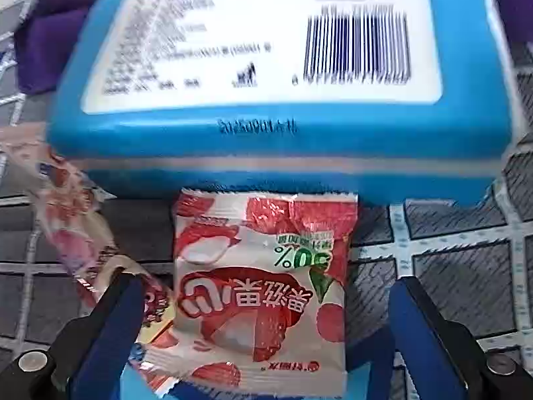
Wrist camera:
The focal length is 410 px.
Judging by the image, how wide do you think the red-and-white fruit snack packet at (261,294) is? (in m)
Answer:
~0.057 m
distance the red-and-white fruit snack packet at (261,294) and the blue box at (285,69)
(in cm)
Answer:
~7.0 cm
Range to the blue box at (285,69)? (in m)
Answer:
~0.113 m
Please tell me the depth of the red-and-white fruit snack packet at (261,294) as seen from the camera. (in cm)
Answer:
~12.7 cm
